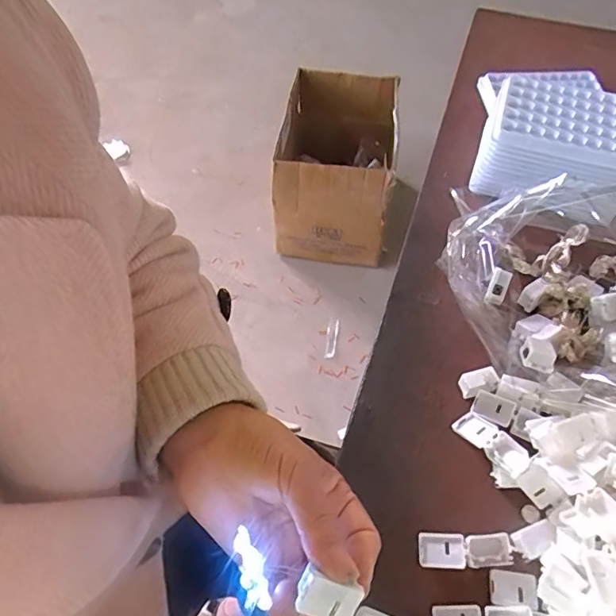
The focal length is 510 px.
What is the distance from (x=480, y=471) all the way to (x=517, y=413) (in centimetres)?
5.1

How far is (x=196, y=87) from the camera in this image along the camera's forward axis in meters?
1.83

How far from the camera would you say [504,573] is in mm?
312

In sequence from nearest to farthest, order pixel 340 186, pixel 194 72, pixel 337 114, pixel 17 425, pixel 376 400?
1. pixel 17 425
2. pixel 376 400
3. pixel 340 186
4. pixel 337 114
5. pixel 194 72

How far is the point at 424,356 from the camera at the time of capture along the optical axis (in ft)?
1.29

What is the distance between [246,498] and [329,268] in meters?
1.09

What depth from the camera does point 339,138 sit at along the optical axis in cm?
138.5

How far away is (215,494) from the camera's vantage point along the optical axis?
27.9 centimetres

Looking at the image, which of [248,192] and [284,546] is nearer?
[284,546]

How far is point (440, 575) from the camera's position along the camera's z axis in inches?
12.30

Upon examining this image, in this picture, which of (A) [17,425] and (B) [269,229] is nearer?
(A) [17,425]

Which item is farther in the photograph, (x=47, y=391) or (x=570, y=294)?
(x=570, y=294)

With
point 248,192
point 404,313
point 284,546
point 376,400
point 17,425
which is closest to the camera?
point 17,425

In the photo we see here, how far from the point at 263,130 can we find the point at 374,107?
457mm

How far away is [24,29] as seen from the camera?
229mm

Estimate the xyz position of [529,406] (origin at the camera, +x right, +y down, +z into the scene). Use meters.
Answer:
(0.159, 0.071, 0.367)

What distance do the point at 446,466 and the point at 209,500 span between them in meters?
0.17

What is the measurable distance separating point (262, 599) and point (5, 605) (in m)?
0.11

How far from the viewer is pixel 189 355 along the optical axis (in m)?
0.32

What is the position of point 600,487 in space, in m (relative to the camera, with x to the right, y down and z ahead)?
(0.176, 0.108, 0.307)

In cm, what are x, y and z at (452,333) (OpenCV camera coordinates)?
(11.5, 2.1, 40.9)

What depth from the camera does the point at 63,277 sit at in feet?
0.79

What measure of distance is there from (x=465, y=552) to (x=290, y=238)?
1.04m
